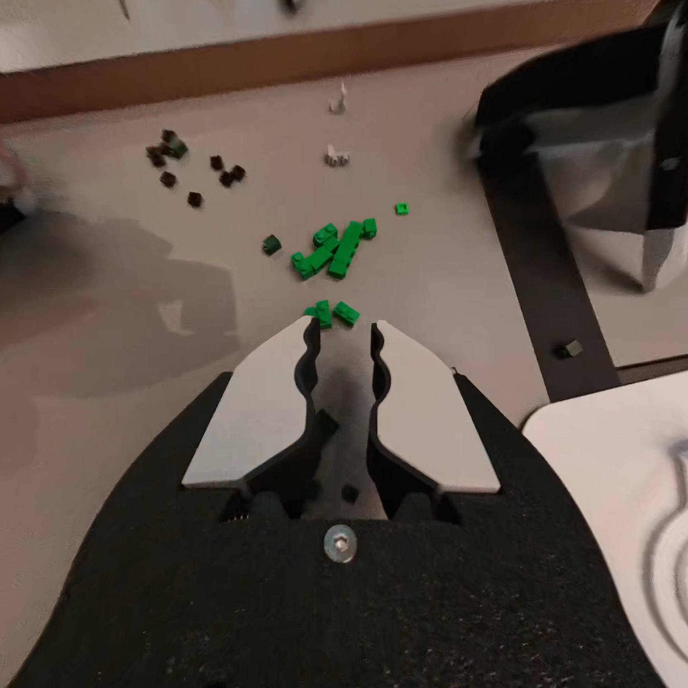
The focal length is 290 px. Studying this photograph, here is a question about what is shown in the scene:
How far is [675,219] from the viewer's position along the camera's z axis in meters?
0.15

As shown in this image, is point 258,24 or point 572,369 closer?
point 572,369

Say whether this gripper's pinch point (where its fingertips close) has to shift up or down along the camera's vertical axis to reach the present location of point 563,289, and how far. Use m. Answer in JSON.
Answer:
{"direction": "up", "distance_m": 0.028}

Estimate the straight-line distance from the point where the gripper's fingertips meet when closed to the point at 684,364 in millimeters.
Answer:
226

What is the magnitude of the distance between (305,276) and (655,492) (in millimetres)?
246

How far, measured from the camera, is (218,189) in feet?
0.70

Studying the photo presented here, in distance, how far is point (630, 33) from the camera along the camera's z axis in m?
0.14

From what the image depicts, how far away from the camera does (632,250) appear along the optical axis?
8.02 inches

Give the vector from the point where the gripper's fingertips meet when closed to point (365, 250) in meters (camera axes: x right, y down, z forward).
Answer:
(0.015, -0.056, 0.061)

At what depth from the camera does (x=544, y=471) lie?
65 mm

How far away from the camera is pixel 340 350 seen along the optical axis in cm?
18.9

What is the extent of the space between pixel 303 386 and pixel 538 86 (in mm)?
215

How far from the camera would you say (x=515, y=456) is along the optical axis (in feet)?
0.22

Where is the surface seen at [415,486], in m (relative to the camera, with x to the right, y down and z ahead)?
(0.016, 0.032, 0.065)

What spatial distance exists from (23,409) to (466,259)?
0.997ft

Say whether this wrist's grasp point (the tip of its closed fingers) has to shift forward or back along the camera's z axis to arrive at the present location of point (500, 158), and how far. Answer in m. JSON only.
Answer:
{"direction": "forward", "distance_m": 0.070}

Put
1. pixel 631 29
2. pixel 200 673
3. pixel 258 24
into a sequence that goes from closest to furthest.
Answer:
pixel 200 673
pixel 631 29
pixel 258 24

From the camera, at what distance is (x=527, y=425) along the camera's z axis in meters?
0.18

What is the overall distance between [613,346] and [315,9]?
1.043ft

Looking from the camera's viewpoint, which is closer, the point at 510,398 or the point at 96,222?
the point at 510,398

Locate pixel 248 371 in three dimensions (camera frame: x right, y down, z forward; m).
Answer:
(-0.031, 0.009, 0.094)

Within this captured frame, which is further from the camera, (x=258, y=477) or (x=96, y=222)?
(x=96, y=222)

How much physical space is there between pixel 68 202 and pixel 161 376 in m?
0.15

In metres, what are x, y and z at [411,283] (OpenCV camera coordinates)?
(0.047, -0.042, 0.199)

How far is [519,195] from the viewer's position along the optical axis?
21.3 centimetres

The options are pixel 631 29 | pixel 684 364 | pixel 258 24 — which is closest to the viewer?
pixel 631 29

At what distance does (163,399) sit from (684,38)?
31.3 cm
